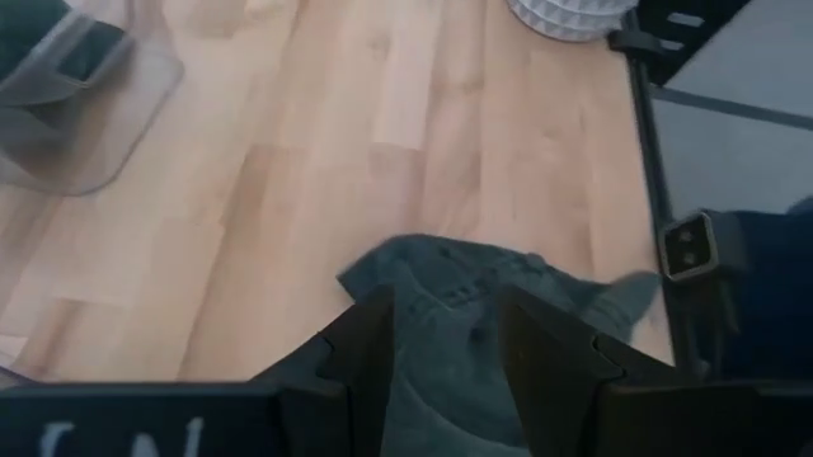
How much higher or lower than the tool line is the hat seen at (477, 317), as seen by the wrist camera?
down by 3.1 inches

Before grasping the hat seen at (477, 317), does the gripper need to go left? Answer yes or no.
no

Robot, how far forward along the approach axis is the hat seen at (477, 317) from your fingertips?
4.7 inches

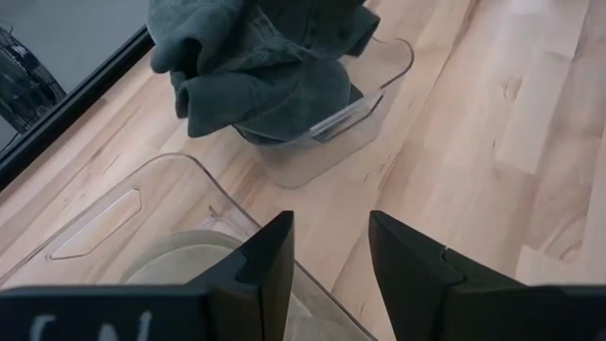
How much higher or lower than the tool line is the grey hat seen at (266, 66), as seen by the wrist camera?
up by 2.1 inches

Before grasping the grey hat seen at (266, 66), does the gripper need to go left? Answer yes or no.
yes

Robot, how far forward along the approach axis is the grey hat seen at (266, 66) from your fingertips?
6.5 inches

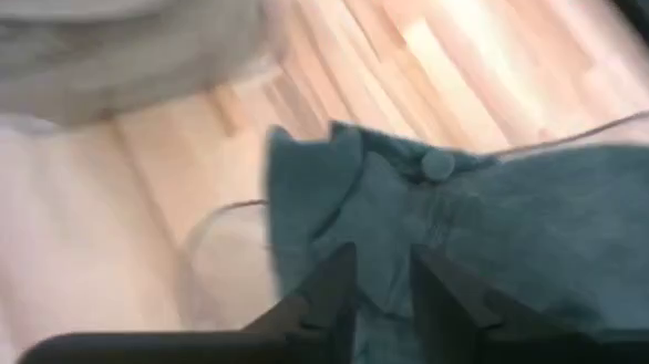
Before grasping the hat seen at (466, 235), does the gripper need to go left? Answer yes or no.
no

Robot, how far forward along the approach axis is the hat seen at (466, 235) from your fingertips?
1.6 inches

